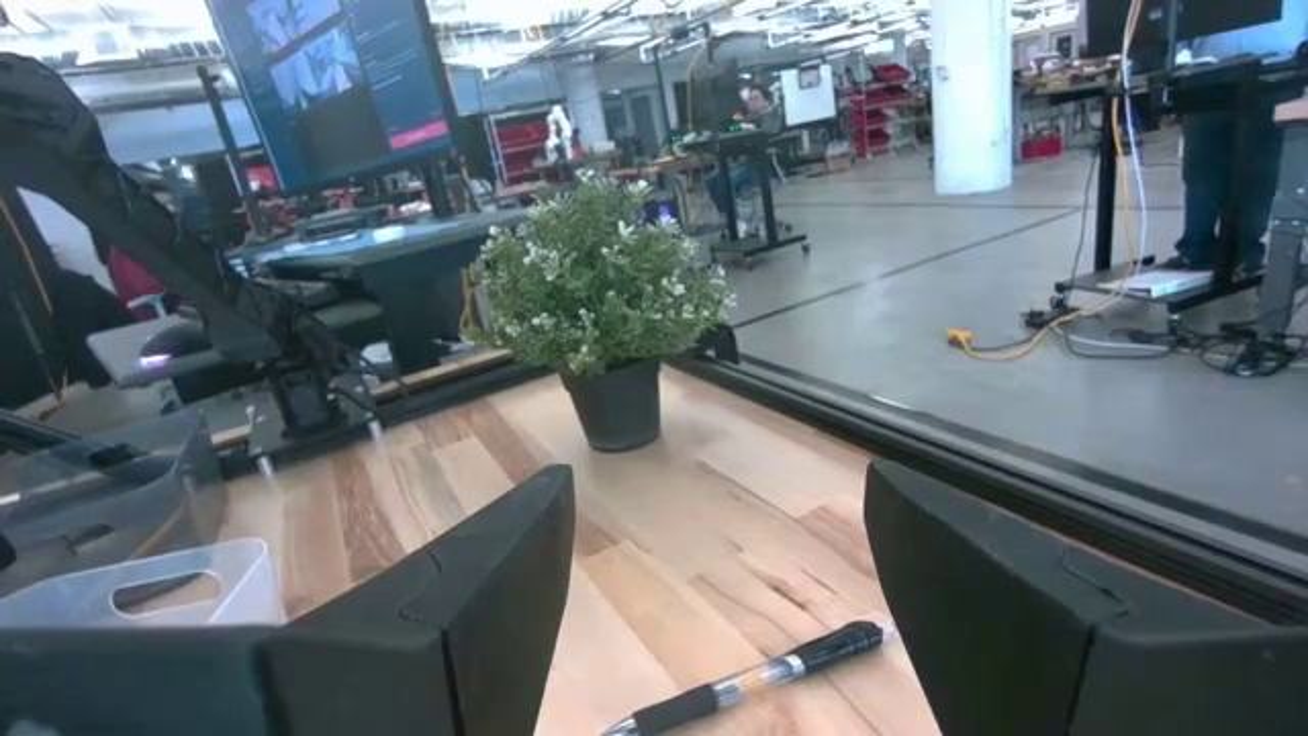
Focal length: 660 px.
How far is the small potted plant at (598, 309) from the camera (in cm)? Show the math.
True size ≈ 14.8 cm
Edges: (546, 365), (678, 225)
Size in pixels = sqrt((678 - 546)^2 + (365 - 225)^2) = 192 px
Depth = focal length * true size / size in pixels = 660 * 14.8 / 192 = 50.9 cm
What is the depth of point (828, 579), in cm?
36.6
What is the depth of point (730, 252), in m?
5.033
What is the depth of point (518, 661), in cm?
7.7
